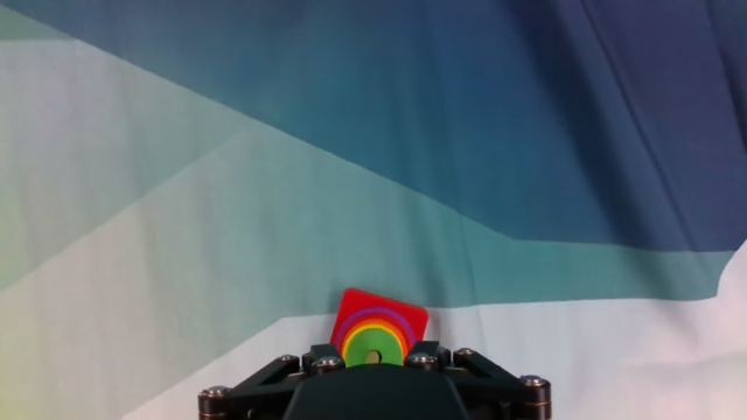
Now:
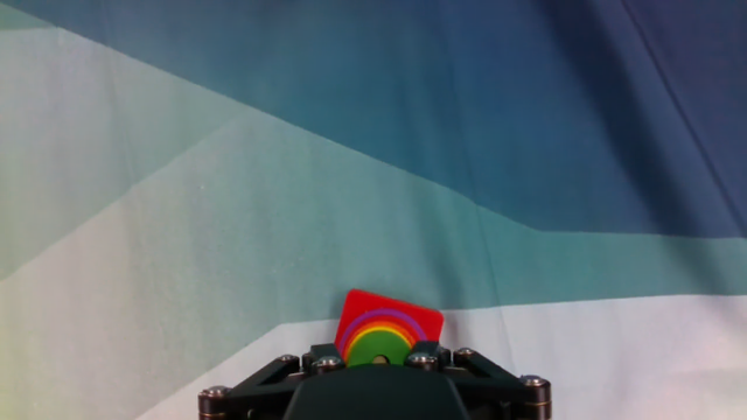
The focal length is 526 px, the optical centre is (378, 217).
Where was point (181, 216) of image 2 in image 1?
[192, 219]
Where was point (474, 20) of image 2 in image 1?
[462, 46]
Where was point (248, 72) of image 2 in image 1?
[254, 88]
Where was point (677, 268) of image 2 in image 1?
[633, 275]
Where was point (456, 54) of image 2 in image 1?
[446, 77]
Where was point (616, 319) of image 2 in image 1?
[578, 318]
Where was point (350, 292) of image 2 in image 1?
[346, 291]
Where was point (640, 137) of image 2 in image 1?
[606, 158]
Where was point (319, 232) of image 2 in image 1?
[318, 237]
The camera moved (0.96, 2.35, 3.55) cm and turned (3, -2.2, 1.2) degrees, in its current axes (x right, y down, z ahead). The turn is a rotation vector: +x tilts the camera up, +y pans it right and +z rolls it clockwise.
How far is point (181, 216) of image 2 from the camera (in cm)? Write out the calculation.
In image 1: (192, 219)
Lens distortion: small
Without the rotation = (192, 219) rotated by (-3, 2.2, -1.2) degrees = (214, 250)
Shift in y = 250 - 216 = 34 px
Pixels from centre = 250 - 217 = 33 px
Depth = (focal length × move down - pixels from centre × move ahead) / shift = (526 × 2.35 - 33 × 3.55) / 34 = (1236.1 - 117.15) / 34 = 1118.95 / 34 = 32.9 cm
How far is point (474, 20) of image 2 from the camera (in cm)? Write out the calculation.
In image 1: (462, 46)
Lens distortion: small
Without the rotation = (462, 46) rotated by (-3, 2.2, -1.2) degrees = (478, 73)
Shift in y = 73 - 20 = 53 px
Pixels from centre = 73 - 217 = -144 px
Depth = (focal length × move down - pixels from centre × move ahead) / shift = (526 × 2.35 - (-144) × 3.55) / 53 = (1236.1 - (-511.2)) / 53 = 1747.3 / 53 = 33.0 cm
